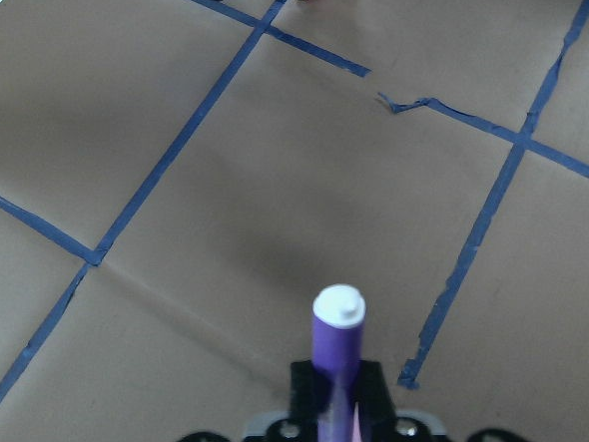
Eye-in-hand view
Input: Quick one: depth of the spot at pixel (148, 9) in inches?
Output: 16.7 inches
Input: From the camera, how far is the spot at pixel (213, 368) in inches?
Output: 12.6 inches
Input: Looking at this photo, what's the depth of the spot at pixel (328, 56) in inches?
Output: 15.5 inches
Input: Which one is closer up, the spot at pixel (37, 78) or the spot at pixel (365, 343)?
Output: the spot at pixel (365, 343)
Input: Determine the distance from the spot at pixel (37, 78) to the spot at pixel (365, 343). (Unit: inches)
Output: 14.1 inches
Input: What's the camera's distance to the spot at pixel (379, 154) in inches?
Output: 14.3 inches
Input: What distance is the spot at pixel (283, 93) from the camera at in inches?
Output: 15.2 inches
